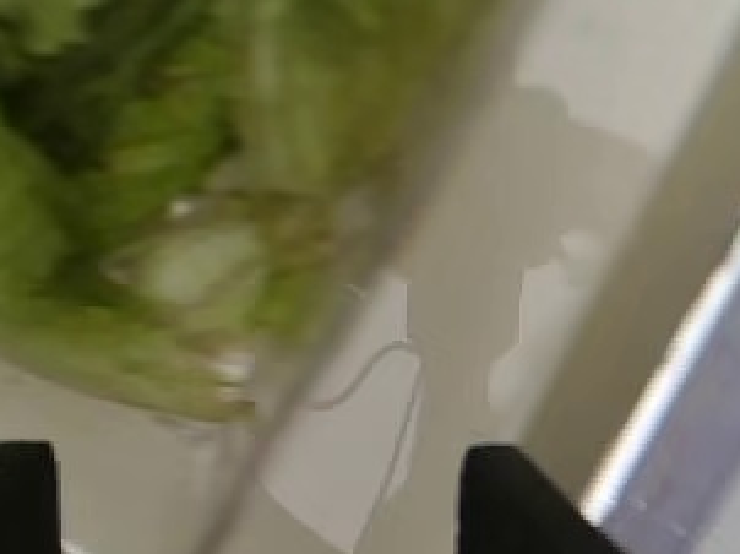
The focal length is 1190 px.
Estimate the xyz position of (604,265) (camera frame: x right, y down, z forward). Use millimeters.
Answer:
(40, -2, 210)

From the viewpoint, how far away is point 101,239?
199 mm

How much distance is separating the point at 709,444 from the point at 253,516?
0.083 m

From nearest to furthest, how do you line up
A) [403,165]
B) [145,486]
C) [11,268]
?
[11,268], [403,165], [145,486]

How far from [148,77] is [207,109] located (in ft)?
0.036

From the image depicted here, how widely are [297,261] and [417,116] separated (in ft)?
0.104

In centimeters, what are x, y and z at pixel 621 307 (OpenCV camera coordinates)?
(4.2, 0.5, 20.9)

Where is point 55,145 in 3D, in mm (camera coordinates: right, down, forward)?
(-51, -21, 189)

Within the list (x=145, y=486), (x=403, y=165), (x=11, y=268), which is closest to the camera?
(x=11, y=268)

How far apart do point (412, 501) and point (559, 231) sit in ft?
0.187

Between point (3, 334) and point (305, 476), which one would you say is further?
point (305, 476)

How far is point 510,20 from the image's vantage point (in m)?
0.201

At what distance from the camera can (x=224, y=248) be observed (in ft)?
0.669

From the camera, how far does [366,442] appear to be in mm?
223

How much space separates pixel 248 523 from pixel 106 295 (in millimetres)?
55

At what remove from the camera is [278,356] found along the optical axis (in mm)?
219

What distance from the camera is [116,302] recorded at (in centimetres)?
20.3

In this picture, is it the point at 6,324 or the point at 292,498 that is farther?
the point at 292,498

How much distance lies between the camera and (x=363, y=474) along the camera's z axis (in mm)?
224

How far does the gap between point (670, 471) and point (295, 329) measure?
71 millimetres

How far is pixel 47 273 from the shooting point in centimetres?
18.1

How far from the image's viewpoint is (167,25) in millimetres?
186

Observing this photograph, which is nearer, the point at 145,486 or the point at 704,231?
the point at 704,231
